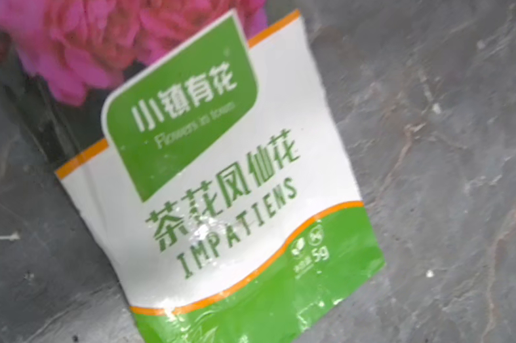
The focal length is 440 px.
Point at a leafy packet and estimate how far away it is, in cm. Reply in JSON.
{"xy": [141, 36], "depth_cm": 13.6}
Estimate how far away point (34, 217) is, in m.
0.126
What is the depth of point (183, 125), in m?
0.145
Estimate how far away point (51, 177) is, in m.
0.128
